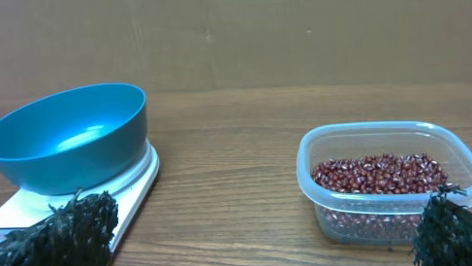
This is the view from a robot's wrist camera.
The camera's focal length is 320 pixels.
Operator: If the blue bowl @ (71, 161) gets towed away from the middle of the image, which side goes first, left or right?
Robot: left
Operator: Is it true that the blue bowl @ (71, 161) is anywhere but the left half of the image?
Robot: no
